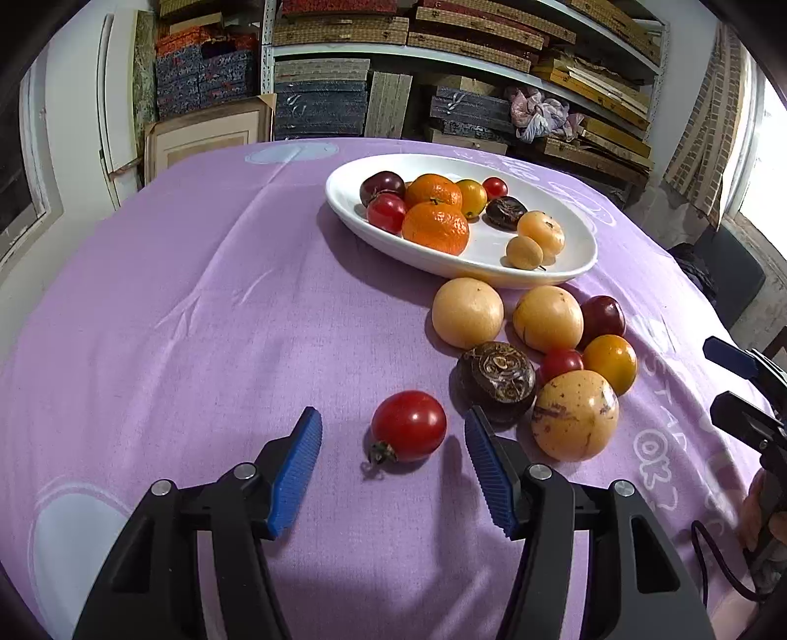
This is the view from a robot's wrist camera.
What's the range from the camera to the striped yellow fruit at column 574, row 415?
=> Estimated at 11.2 cm.
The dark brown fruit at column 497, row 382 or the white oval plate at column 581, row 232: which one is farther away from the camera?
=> The white oval plate is further away.
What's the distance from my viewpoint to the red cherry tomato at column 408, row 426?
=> About 10.9 cm.
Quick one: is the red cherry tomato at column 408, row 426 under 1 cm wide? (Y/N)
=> N
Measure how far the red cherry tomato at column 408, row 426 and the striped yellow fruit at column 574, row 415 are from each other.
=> I get 7.3 cm.
